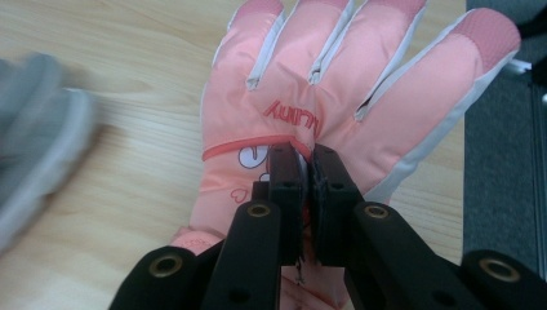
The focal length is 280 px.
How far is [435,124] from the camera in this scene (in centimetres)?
10.3

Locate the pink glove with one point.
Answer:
(336,110)

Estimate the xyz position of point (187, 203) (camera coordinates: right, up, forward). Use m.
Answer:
(-0.051, -0.029, 0.169)

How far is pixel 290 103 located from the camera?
12.1cm

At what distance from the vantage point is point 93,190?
0.17 meters

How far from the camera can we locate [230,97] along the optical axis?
134mm

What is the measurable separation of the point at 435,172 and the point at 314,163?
0.13m

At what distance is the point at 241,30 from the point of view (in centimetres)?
15.4

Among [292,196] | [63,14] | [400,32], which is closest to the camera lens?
[292,196]

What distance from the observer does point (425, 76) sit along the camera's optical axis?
0.349 ft

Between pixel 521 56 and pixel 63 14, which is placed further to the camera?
pixel 521 56

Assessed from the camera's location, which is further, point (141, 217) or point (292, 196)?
point (141, 217)

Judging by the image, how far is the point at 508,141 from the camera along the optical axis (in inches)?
35.84

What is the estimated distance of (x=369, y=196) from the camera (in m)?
0.11

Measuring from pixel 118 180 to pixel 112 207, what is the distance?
0.02 metres

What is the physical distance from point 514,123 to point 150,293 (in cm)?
122.7

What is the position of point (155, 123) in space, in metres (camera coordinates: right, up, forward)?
(-0.079, 0.021, 0.189)

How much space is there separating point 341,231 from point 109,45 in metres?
0.22
